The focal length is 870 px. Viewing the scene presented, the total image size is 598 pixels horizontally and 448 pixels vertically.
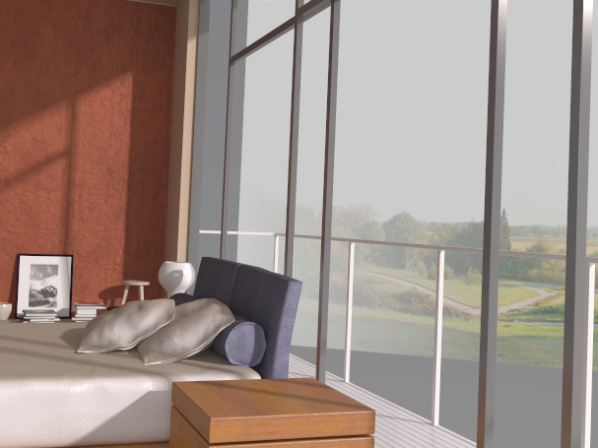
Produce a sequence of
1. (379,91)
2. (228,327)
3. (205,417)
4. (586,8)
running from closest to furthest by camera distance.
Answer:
(586,8) → (205,417) → (228,327) → (379,91)

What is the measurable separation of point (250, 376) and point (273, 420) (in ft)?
2.48

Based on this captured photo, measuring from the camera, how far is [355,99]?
974 inches

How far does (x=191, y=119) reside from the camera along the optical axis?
759 cm

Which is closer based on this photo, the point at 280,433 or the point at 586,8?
the point at 586,8

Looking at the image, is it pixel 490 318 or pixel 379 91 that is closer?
pixel 490 318

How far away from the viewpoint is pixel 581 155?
8.40 feet

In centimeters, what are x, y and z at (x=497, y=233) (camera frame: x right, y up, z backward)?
(68, -3, -295)

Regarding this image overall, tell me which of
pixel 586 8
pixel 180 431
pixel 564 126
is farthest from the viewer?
pixel 564 126

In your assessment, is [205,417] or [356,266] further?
[356,266]

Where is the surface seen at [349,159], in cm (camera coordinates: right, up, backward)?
(143, 185, -2478)

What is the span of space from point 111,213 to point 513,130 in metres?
17.1

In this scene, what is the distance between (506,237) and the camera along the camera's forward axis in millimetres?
23181

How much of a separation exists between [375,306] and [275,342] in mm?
20959

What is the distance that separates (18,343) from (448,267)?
2029 centimetres

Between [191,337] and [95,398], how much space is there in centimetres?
59

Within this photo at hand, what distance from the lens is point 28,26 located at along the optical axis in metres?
7.70

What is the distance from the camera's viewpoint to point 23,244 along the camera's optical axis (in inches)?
304

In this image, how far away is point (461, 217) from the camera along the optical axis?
2362 centimetres

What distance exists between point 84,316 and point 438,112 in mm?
17846

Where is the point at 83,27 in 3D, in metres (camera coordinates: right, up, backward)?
(-1.92, 1.76, -7.85)

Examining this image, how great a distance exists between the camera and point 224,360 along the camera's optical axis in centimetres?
385

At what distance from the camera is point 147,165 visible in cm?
805
